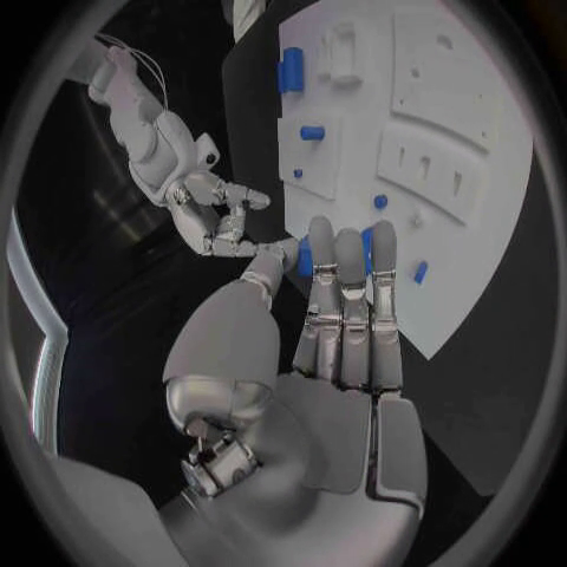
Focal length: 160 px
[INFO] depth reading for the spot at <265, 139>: 310 millimeters
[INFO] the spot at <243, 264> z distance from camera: 1041 millimeters
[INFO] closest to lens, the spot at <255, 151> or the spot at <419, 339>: the spot at <419, 339>
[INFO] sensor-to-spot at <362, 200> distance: 195 millimeters
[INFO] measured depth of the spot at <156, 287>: 950 millimeters
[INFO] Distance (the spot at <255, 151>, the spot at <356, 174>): 285 millimeters
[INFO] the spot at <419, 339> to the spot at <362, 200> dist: 183 millimeters
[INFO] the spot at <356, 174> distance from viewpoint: 186 millimeters
